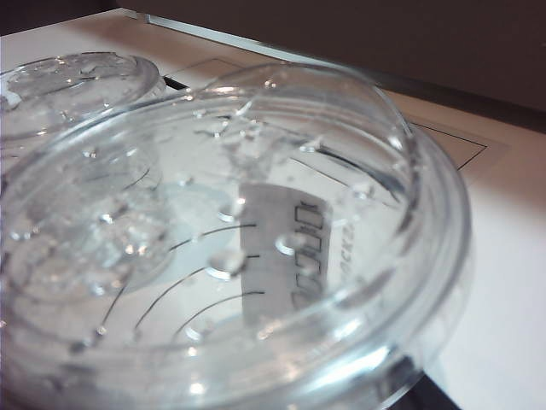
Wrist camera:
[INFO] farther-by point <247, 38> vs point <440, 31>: 19.8 centimetres.
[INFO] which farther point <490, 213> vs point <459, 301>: Point <490, 213>.
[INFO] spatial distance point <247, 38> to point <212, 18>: 7.8 centimetres.
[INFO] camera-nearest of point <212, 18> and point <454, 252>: Point <454, 252>.
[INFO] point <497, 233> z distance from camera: 22.6 centimetres.
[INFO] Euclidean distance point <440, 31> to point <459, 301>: 23.8 centimetres.
